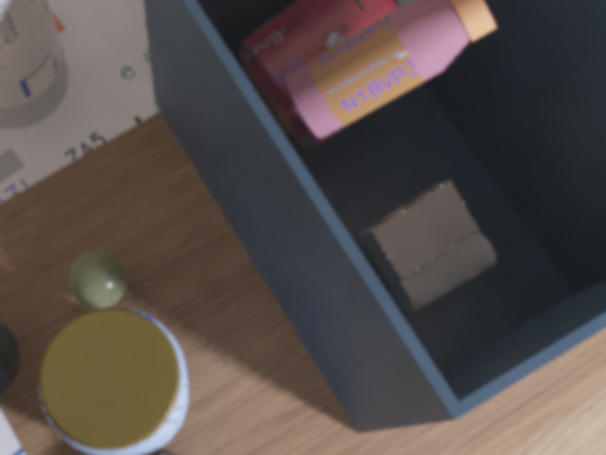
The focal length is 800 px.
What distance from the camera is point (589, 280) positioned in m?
0.609

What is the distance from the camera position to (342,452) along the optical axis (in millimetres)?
583

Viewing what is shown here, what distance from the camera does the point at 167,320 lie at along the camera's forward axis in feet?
1.942

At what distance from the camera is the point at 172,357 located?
44.5cm

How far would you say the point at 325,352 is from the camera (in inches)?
21.56

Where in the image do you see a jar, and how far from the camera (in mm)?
[114, 384], 436 mm

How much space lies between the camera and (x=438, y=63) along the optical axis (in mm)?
450

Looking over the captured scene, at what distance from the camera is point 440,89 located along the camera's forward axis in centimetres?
65.2

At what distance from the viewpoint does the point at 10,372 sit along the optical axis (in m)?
0.542
